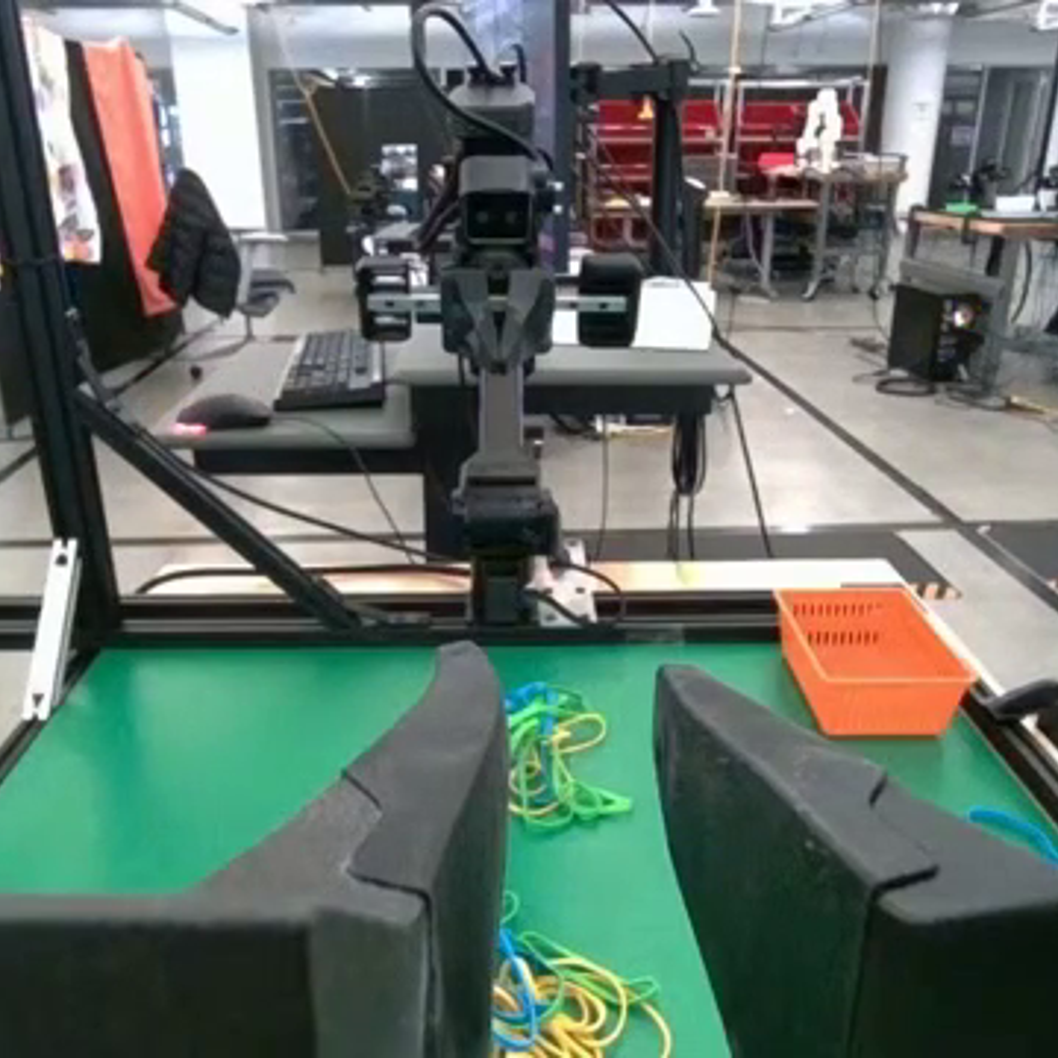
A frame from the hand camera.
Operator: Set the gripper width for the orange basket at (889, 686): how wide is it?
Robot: 12.8 cm
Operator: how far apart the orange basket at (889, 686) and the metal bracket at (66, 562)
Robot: 64.7 cm
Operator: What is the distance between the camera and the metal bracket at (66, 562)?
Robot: 78.4 cm
